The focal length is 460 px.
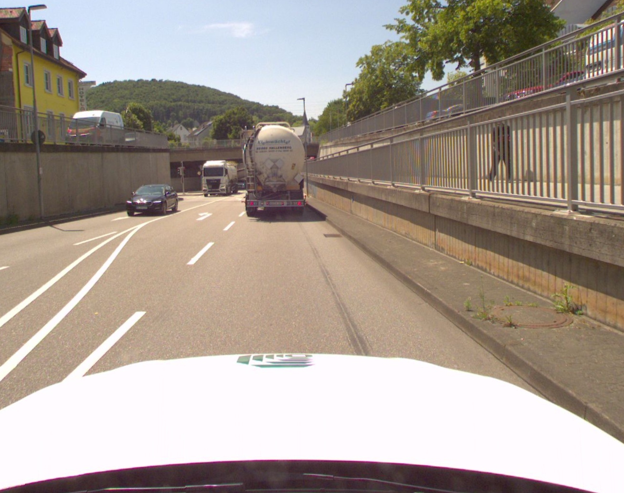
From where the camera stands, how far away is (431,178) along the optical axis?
30.2ft

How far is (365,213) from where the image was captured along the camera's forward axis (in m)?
15.5

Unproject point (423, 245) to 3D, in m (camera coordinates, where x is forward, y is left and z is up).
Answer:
(9.61, -2.18, 0.06)

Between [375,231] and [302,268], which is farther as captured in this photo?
[375,231]

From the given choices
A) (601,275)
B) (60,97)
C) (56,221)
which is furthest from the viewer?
(60,97)

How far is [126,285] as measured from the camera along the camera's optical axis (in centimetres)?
684

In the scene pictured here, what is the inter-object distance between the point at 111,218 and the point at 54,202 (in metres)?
2.50

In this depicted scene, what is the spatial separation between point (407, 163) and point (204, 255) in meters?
4.99

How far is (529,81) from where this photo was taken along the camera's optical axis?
12068 mm

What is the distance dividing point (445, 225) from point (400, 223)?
9.82 feet

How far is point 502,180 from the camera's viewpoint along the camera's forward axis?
6.47m

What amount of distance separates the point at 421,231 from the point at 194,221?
10.4 metres

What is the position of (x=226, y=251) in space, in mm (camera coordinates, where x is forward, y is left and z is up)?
(10204, 1911, -97)

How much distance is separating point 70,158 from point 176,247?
13481 millimetres

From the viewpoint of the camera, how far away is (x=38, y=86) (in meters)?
32.4

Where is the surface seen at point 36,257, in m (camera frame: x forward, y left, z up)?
(9.43, 5.83, -0.24)

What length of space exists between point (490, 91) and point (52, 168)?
56.9 ft

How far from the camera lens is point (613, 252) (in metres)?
4.26

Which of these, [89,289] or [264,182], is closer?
[89,289]

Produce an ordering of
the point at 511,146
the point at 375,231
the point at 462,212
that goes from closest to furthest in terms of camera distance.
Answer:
the point at 511,146 → the point at 462,212 → the point at 375,231

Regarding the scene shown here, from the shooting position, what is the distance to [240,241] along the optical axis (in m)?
11.8

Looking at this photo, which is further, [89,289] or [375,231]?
[375,231]

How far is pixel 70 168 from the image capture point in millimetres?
20664
